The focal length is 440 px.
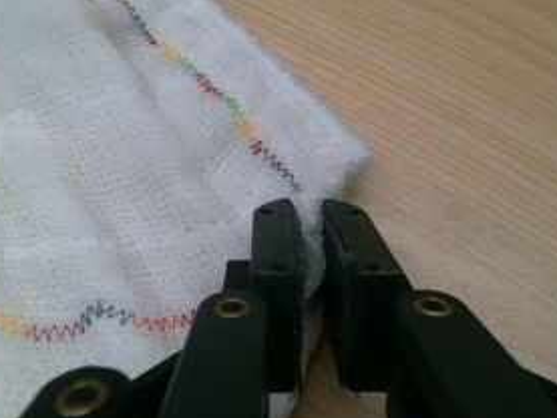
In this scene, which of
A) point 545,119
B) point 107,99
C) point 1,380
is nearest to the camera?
point 1,380

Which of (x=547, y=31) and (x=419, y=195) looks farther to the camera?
(x=547, y=31)

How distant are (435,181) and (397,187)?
11 mm

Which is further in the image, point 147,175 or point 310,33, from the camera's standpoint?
point 310,33

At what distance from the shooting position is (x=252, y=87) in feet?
0.400

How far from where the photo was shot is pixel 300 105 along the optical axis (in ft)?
0.376

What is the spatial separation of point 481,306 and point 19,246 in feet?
0.361

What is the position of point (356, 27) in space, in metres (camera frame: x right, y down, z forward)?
(0.027, -0.064, 0.152)

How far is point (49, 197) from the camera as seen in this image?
3.81 inches

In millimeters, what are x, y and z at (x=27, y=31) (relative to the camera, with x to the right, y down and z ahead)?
(-73, -52, 124)

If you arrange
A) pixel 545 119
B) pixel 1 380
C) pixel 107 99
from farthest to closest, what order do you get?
1. pixel 545 119
2. pixel 107 99
3. pixel 1 380

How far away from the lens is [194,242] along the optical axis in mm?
95

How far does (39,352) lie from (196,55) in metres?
0.092

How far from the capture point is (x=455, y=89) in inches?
5.52

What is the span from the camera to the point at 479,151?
13.0 centimetres

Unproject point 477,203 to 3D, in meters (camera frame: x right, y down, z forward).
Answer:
(0.056, -0.001, 0.123)

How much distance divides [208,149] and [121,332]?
0.048m

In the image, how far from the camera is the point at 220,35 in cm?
13.6

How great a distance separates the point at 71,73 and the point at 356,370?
0.336 ft

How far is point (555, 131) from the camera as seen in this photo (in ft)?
0.437

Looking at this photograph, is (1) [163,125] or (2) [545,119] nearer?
(1) [163,125]

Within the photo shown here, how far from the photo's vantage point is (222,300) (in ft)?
0.227

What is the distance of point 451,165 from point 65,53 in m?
0.114
